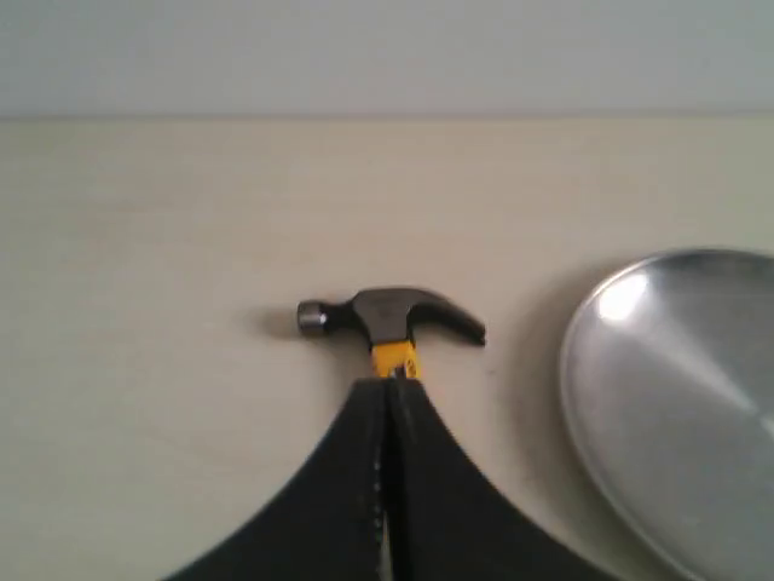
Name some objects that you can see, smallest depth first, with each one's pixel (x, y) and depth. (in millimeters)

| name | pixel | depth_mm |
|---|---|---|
| silver metal bowl | [666, 368] | 324 |
| hammer | [386, 317] | 338 |

